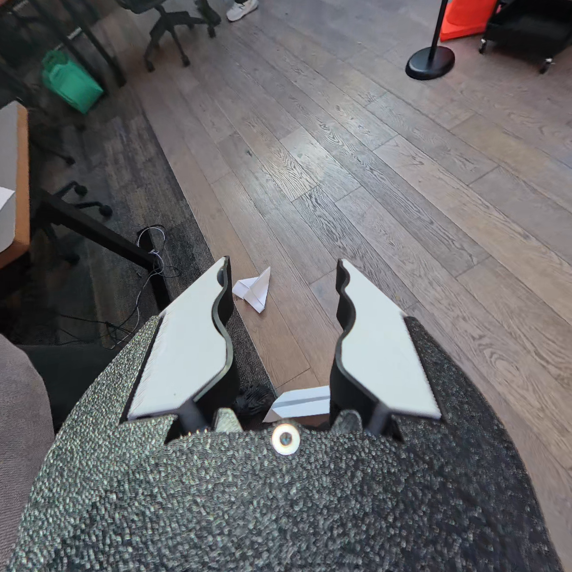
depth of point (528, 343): 80.8 centimeters
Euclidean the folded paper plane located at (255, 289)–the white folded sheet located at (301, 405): 51.8 centimeters
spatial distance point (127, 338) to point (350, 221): 125.9 centimeters
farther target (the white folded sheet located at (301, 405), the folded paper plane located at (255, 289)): the folded paper plane
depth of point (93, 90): 212.2 centimeters
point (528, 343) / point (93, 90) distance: 343.4 centimeters
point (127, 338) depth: 122.4 centimeters
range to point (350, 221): 113.9 centimeters
